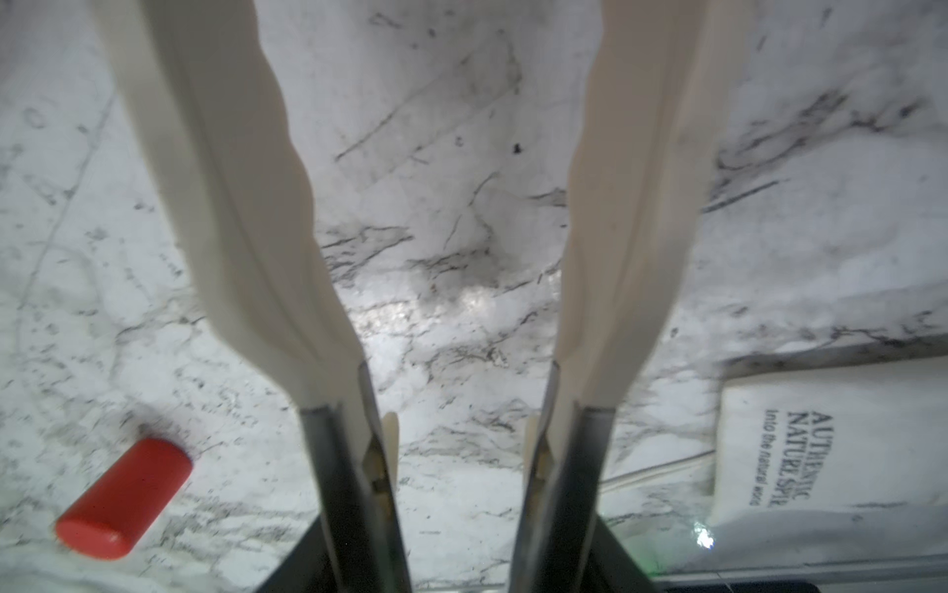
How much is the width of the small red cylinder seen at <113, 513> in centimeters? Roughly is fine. approximately 3 cm
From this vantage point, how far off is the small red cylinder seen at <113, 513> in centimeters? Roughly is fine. approximately 14 cm
